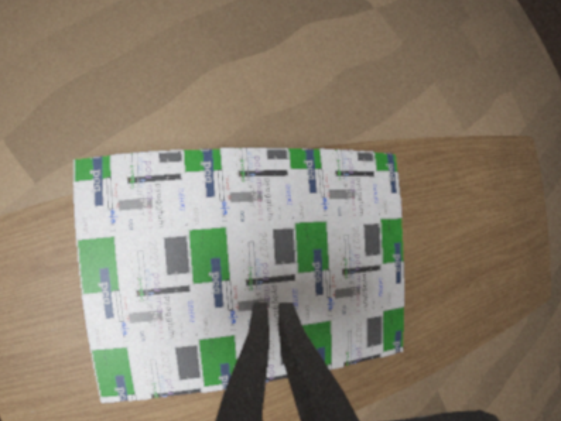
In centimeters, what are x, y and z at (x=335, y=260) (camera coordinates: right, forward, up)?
(3.7, 23.0, -3.3)

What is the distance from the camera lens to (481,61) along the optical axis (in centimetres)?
33.8

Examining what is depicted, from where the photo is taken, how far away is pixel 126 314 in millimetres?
182

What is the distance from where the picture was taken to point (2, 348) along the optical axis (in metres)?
0.163

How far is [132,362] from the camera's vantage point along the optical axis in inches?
7.09

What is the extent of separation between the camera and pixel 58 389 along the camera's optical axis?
17.4 centimetres

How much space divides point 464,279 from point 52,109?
36.6 cm

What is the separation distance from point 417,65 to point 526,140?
0.187 meters

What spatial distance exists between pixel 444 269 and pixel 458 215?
0.172 feet

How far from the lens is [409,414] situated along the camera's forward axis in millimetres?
266

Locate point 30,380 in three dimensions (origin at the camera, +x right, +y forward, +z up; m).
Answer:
(-0.168, 0.167, -0.110)

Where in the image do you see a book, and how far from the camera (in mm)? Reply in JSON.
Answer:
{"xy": [231, 252], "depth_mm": 207}

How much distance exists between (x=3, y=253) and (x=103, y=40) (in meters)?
0.164

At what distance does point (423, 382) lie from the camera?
27.3 cm

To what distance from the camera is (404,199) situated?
273 millimetres
